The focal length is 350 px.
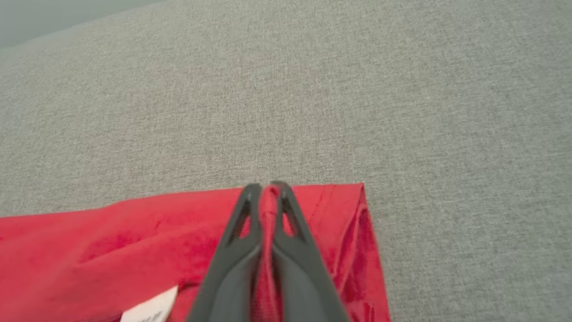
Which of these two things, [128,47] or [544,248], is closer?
[544,248]

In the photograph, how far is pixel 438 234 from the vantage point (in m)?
0.161

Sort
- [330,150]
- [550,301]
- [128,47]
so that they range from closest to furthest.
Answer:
1. [550,301]
2. [330,150]
3. [128,47]

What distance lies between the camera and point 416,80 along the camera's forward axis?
8.21 inches

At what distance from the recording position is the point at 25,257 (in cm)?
17.1

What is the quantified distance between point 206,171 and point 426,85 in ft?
0.441

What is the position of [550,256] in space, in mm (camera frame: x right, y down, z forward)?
(108, 39, 150)

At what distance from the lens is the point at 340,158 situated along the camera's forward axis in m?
0.188

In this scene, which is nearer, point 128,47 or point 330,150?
point 330,150

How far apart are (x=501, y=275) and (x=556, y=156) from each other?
0.220 feet

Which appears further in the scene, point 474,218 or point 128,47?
point 128,47

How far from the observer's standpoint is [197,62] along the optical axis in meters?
0.253

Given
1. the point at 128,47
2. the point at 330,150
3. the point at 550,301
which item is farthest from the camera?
the point at 128,47

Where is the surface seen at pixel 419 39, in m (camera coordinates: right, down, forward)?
(0.083, -0.076, 0.227)

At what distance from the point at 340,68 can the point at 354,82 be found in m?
0.015

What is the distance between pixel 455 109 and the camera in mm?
194

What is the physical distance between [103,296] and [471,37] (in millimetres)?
251

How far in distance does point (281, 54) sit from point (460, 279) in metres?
0.171

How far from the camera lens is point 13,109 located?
0.885 ft

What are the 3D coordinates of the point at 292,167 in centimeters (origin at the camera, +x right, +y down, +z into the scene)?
(0.3, 0.3, 18.9)

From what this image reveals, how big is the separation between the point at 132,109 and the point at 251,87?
8.7 centimetres

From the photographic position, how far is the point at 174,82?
245 millimetres

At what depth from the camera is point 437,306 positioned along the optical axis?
0.480 ft
